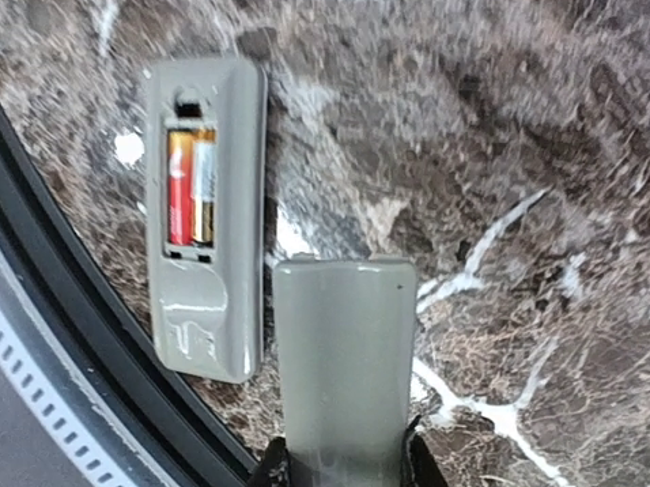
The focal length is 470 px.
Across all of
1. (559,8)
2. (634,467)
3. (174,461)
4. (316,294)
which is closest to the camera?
(316,294)

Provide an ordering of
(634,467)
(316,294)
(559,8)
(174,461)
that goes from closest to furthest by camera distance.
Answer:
(316,294), (559,8), (634,467), (174,461)

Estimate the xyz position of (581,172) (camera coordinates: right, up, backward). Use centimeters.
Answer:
(9.7, 2.6, -15.6)

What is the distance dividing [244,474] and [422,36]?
8.71 inches

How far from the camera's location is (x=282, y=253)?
189 mm

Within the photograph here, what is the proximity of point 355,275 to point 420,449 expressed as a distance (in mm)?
40

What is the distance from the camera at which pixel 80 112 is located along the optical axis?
19.6cm

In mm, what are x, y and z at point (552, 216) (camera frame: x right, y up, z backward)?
(86, 9, -162)

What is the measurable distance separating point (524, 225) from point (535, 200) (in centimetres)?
1.0

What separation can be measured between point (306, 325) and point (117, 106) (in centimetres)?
16.3

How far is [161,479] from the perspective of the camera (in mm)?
234

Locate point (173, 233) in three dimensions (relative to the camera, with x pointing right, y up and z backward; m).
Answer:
(-0.059, 0.004, -0.175)

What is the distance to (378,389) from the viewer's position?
0.263 feet

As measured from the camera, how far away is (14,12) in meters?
0.194

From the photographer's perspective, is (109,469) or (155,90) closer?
(155,90)

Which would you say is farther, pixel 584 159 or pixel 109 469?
pixel 109 469

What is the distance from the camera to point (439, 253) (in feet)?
0.574

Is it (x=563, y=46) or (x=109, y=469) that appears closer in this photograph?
(x=563, y=46)

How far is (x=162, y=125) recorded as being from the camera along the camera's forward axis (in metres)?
0.166

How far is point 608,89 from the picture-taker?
14.7cm

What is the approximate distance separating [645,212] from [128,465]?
29.2cm

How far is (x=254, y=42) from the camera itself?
172mm

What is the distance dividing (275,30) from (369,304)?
0.134 meters
